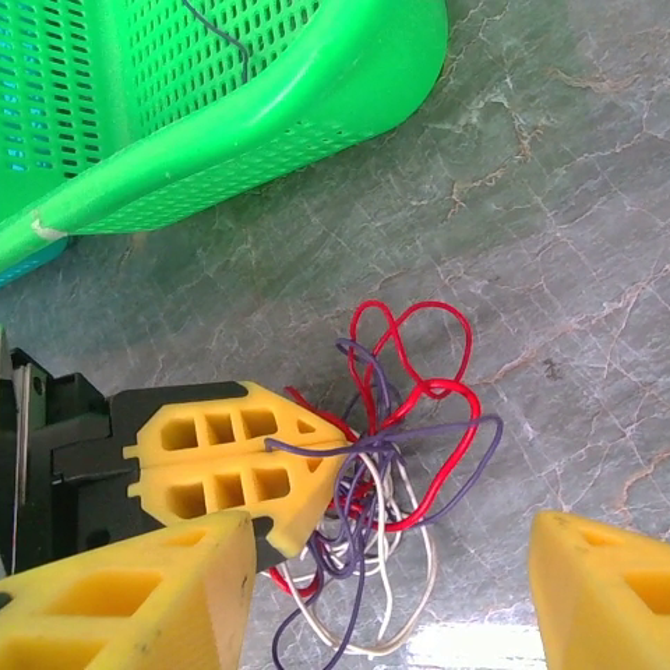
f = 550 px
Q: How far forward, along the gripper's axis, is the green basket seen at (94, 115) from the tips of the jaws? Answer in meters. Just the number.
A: 0.249
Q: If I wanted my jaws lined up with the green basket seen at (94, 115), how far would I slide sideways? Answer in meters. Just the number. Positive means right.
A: -0.162
